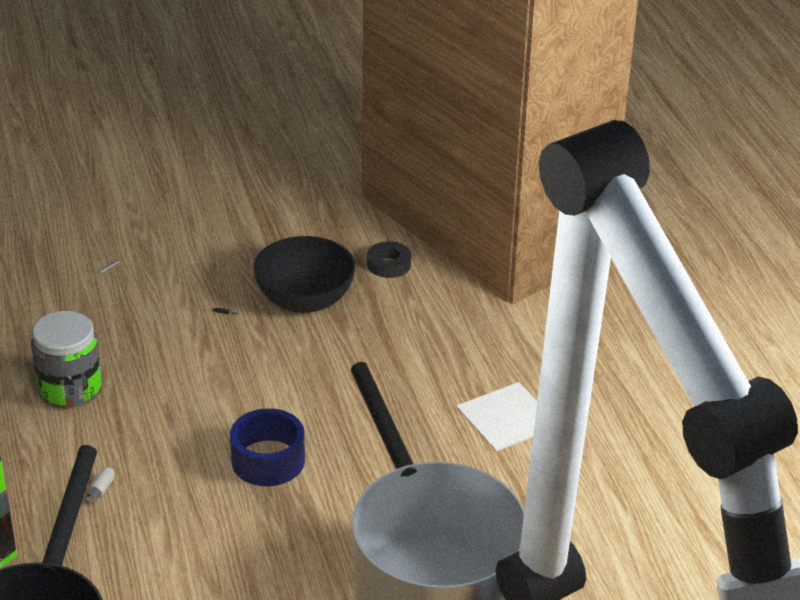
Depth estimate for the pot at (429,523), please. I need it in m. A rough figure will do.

2.1

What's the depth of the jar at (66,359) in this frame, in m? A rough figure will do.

2.3

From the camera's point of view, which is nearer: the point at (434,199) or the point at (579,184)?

point at (579,184)

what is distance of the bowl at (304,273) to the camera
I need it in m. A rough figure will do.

2.5

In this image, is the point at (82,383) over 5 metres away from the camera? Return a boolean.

false

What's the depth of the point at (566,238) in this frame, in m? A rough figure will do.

1.6

